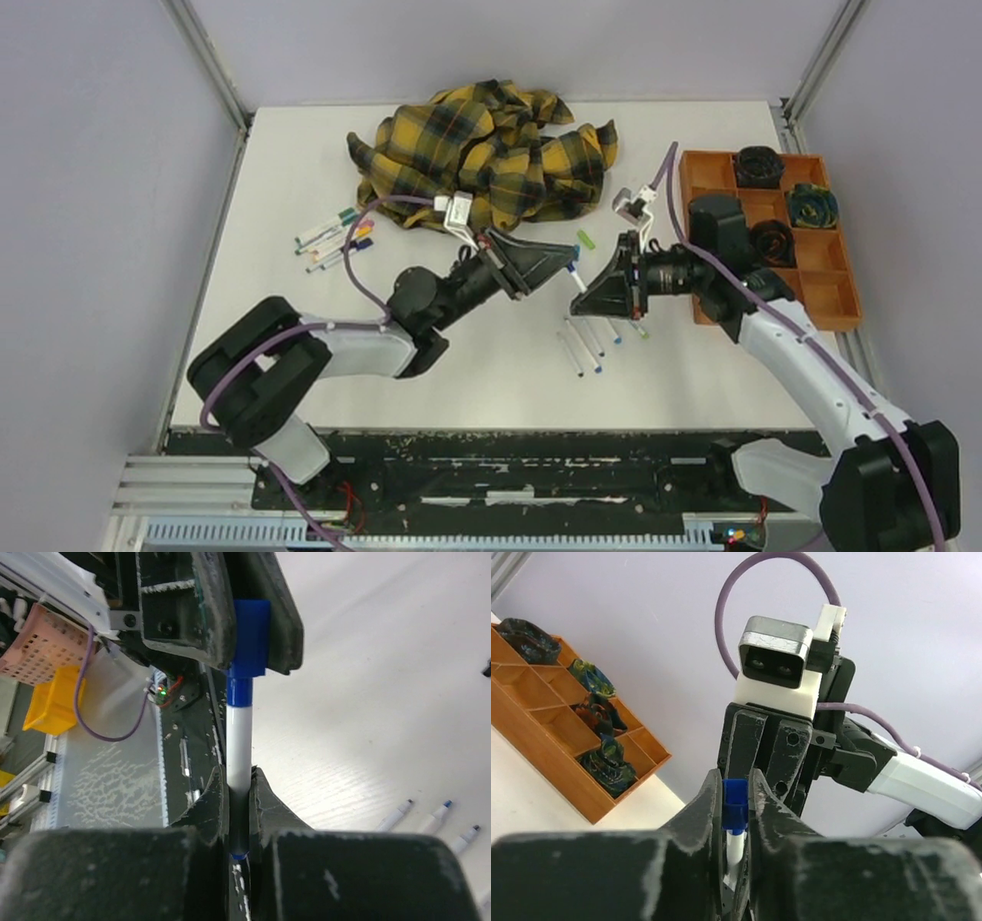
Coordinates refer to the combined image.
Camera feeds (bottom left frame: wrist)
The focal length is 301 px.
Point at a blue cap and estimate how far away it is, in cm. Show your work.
Pixel: (249, 637)
Opposite edges: (243, 706), (254, 600)
Span in pixels = √((254 - 243)² + (706 - 600)²) = 107 px
Physical span ≈ 3.2 cm
Depth = focal length · physical span / span in pixels = 301 · 3.2 / 107 = 9.0 cm
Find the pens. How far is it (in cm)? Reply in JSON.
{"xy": [238, 736], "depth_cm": 10.3}
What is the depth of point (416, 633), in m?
0.337
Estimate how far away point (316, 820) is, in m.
0.331
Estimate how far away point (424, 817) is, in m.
0.273
